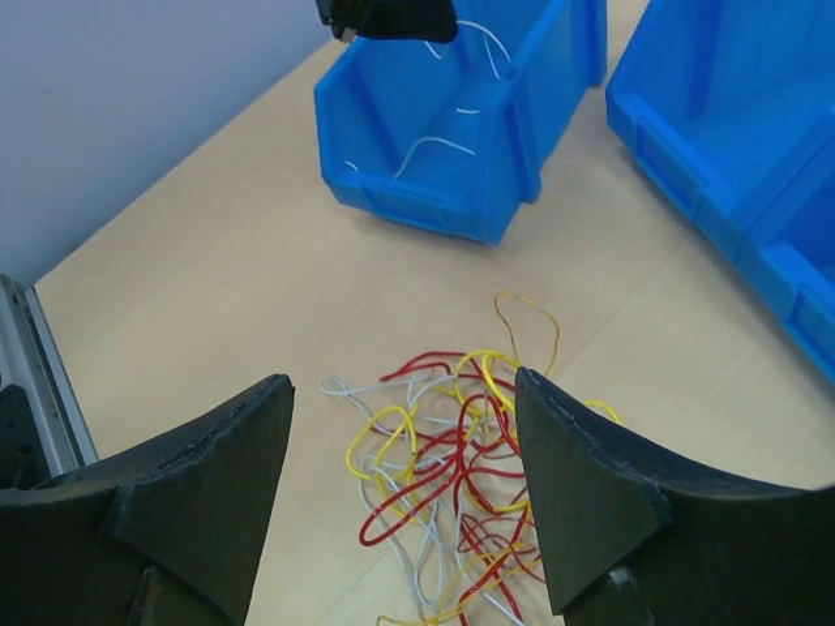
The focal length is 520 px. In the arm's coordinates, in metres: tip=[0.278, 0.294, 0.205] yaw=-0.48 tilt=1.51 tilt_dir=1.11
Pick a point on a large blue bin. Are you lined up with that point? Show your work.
Large blue bin: at (720, 94)
Going straight down, the gripper lands at: (510, 530)
Offset right in the image ≈ 0.191 m
Offset up in the image ≈ 0.273 m
Image right, in the arm's axes = (cos(yaw), sin(yaw)) = (cos(-0.48), sin(-0.48)) = (0.887, -0.462)
Image up, in the arm's axes = (-sin(yaw), cos(yaw)) = (0.462, 0.887)
Move = offset right × image right + offset up × image up = 0.191 × (0.887, -0.462) + 0.273 × (0.462, 0.887) = (0.296, 0.154) m
Goal = tip + move = (0.278, 0.294) + (0.296, 0.154) = (0.574, 0.448) m
Length of the move = √(0.296² + 0.154²) = 0.334 m
Lined up (within 0.02 m)? 0.334 ≥ 0.02, so no
